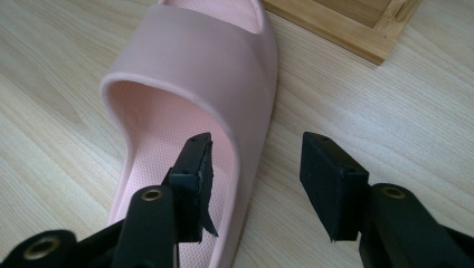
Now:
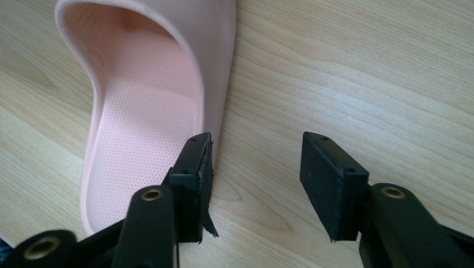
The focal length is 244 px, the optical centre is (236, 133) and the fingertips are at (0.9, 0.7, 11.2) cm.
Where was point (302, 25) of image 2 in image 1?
[341, 95]
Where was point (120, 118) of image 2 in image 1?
[148, 177]
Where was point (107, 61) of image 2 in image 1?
[141, 120]
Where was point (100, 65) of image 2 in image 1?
[134, 124]
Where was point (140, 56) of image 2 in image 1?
[174, 114]
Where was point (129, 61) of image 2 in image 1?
[162, 119]
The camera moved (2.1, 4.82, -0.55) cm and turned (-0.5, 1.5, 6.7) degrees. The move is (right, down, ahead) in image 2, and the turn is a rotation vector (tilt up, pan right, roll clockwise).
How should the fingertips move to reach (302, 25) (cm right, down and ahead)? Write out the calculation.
In image 1: (341, 95)
Lens distortion: small
With the camera's turn undone = (341, 95) rotated by (0.5, -1.5, -6.7) degrees = (328, 82)
Disparity in y = 82 - 25 = 57 px
Pixels from centre = 82 - 133 = -51 px
Depth = (focal length * move down - pixels from centre * move ahead) / disparity = (244 * 4.82 - (-51) * (-0.55)) / 57 = (1176.08 - 28.05) / 57 = 1148.03 / 57 = 20.1 cm
Right of the camera ~ 5.5 cm
Down from the camera ~ -9.1 cm
Offset = (right, down, depth) - fingertips = (5.5, -9.1, 20.1) - (0.9, 0.7, 11.2) = (4.6, -9.8, 8.9) cm
Between the fingers? no
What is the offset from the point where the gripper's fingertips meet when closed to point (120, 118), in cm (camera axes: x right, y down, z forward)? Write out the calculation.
In image 1: (148, 177)
Lens distortion: small
With the camera's turn undone = (148, 177) rotated by (0.5, -1.5, -6.7) degrees = (147, 186)
Disparity in y = 186 - 118 = 68 px
Pixels from centre = 186 - 133 = 53 px
Depth = (focal length * move down - pixels from centre * move ahead) / disparity = (244 * 4.82 - 53 * (-0.55)) / 68 = (1176.08 - (-29.15)) / 68 = 1205.23 / 68 = 17.7 cm
Right of the camera = (x - centre x) * depth / focal length = (120 - 236) * 17.7 / 244 = -8.4 cm
Down from the camera = (y - centre y) * depth / focal length = (118 - 133) * 17.7 / 244 = -1.1 cm
Offset = (right, down, depth) - fingertips = (-8.4, -1.1, 17.7) - (0.9, 0.7, 11.2) = (-9.3, -1.8, 6.5) cm
Between the fingers? no
